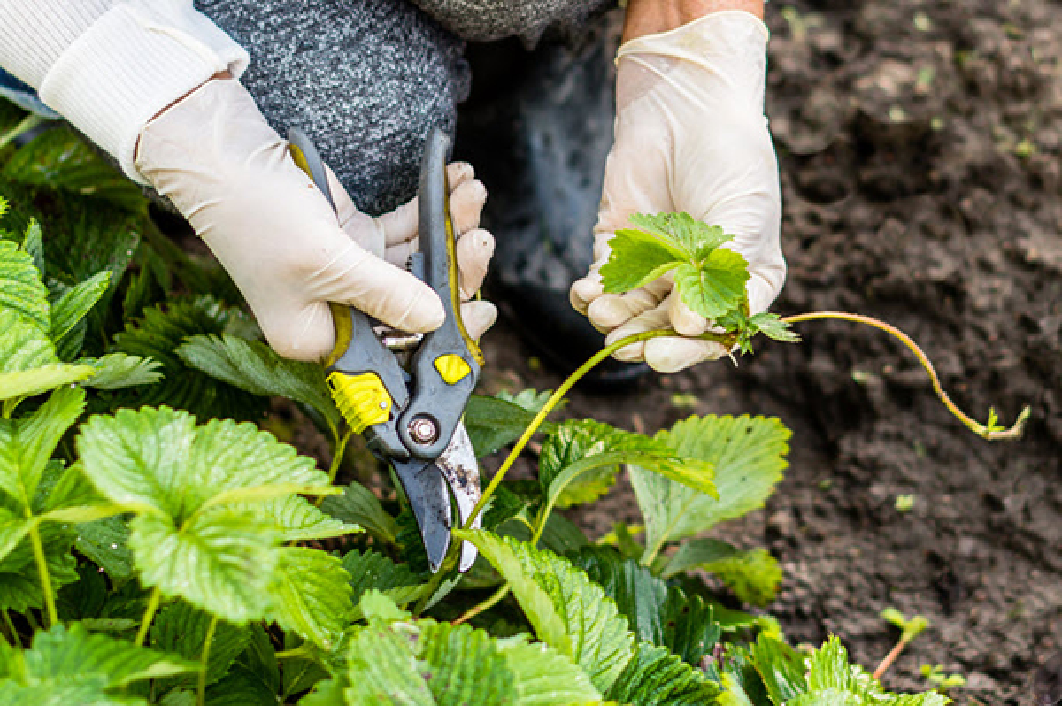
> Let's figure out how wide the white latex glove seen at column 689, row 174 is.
roughly 8.5 cm
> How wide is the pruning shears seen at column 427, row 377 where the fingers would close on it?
roughly 6.6 cm
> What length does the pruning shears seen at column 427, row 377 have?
roughly 18.8 cm
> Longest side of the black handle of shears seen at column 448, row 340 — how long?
roughly 14.4 cm
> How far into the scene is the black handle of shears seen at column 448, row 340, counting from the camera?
roughly 58.5 cm
